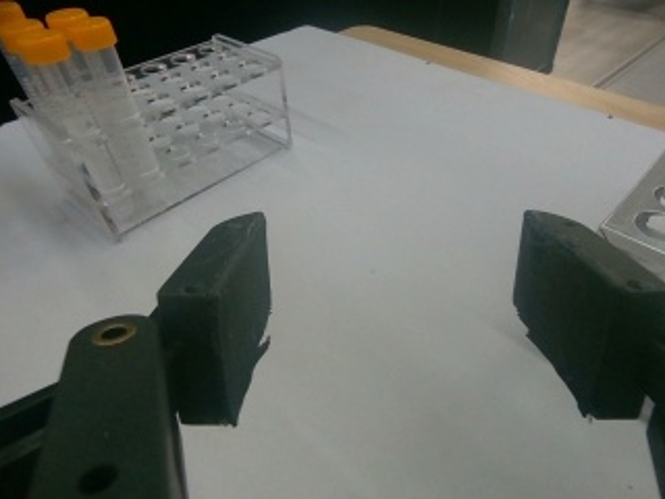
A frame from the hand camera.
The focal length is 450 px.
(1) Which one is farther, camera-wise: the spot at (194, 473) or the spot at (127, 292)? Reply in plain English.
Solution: It would be the spot at (127, 292).
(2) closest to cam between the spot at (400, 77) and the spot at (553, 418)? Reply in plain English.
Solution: the spot at (553, 418)
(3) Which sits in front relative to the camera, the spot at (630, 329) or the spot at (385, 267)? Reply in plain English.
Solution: The spot at (630, 329) is nearer.
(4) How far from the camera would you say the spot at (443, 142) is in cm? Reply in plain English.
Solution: Its depth is about 36.8 cm.
